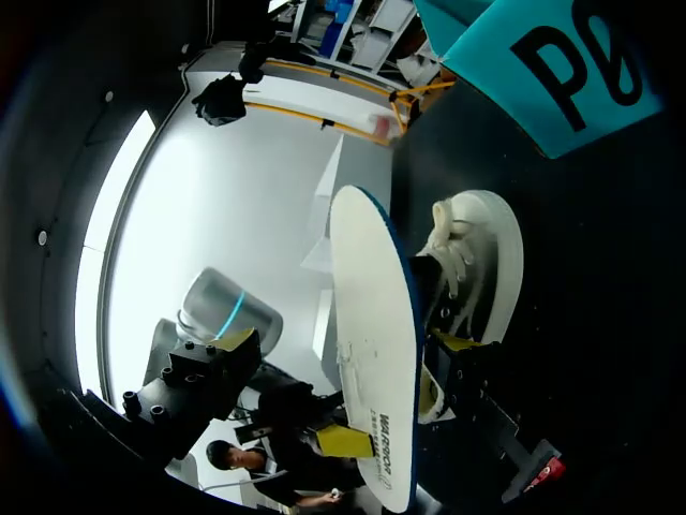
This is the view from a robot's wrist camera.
For this image, determine the depth of the shoe at (x=477, y=259). Reply in plain English. 0.18 metres.
Measure the straight-line distance from point (x=404, y=368) to the insole at (x=370, y=323). Reply in plain English. Close to 0.04 metres.
Compute the depth of point (x=441, y=71) in camera coordinates. Reply in plain English. Approximately 1.39 metres.
Can you tell how far the insole at (x=370, y=323) is from the camera? Reply in plain English. I'd say 0.12 metres.
